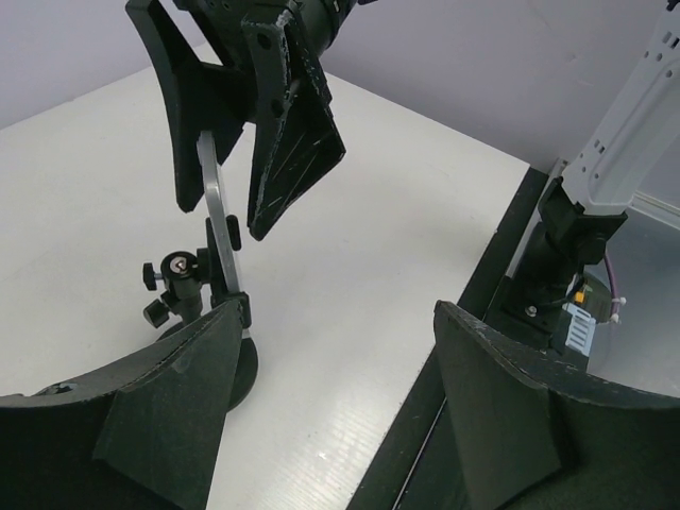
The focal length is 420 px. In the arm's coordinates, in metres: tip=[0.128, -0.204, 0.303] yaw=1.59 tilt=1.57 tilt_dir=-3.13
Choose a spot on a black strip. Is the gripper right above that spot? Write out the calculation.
Black strip: pixel (386, 477)
Spot straight below the gripper: (296, 486)
Gap right in the image ≈ 0.085 m
Gap up in the image ≈ 0.010 m
Image right, in the arm's axes = (cos(yaw), sin(yaw)) = (cos(1.59), sin(1.59)) = (-0.019, 1.000)
Image up, in the arm's axes = (-sin(yaw), cos(yaw)) = (-1.000, -0.019)
Move = gap right * image right + gap up * image up = 0.085 * (-0.019, 1.000) + 0.010 * (-1.000, -0.019) = (-0.012, 0.085) m
New position = tip + move = (0.128, -0.204) + (-0.012, 0.085) = (0.116, -0.119) m
Distance to move = sqrt((-0.012)^2 + 0.085^2) = 0.086 m
Lined up (within 0.02 m)? 0.086 >= 0.02, so no
